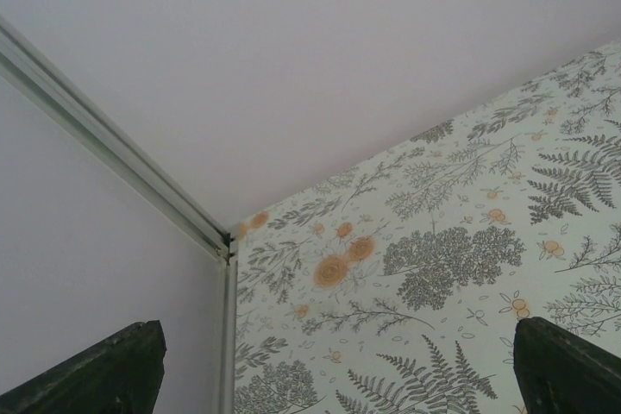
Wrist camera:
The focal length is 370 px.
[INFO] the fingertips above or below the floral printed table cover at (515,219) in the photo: below
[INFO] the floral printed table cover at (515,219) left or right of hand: right
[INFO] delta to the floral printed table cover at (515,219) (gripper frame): 0.168 m to the right, 0.087 m down and 0.241 m forward
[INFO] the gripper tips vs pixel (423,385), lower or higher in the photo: higher
